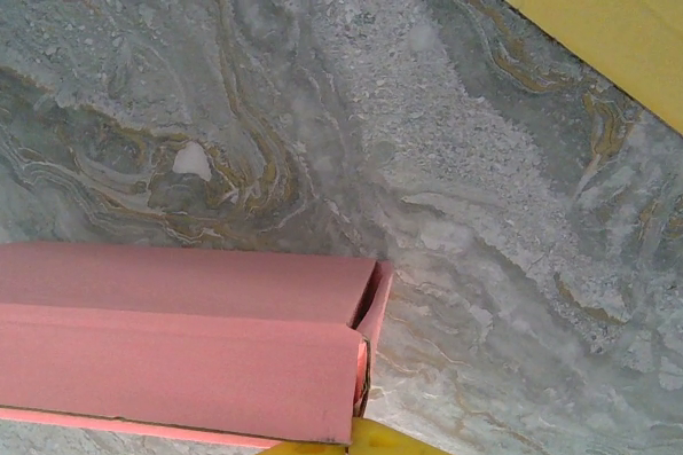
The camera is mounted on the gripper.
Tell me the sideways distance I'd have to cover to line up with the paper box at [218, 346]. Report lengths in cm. 2.6 left
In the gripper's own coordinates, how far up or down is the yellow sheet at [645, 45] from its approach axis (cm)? 8.0 up
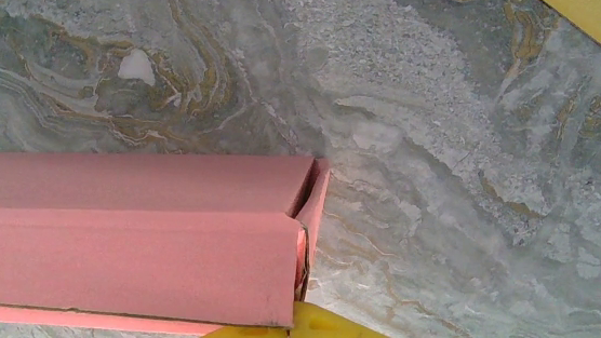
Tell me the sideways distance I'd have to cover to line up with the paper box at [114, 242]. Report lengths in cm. 3.7 left
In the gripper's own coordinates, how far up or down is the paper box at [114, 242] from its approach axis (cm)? 2.0 up
